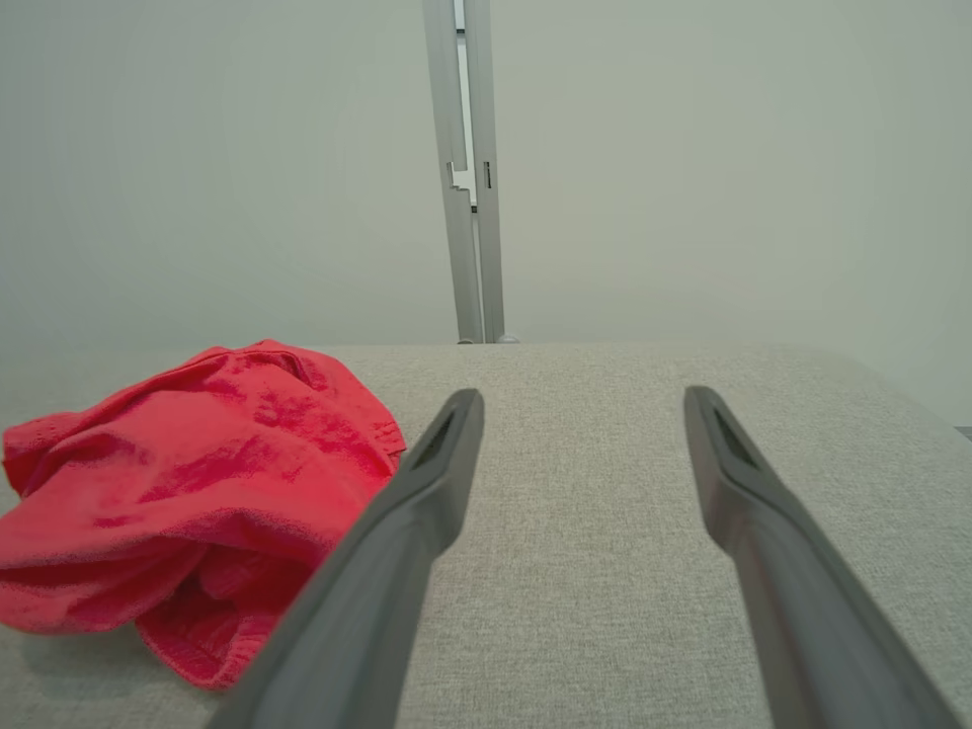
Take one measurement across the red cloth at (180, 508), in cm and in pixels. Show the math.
Real span ~ 13.4 cm
Opposite edges: (139, 631), (235, 349)
Span in the image = sqrt((235 - 139)**2 + (631 - 349)**2) = 298 px
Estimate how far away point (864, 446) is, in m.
0.354
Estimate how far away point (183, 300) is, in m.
0.760
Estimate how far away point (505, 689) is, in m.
0.198
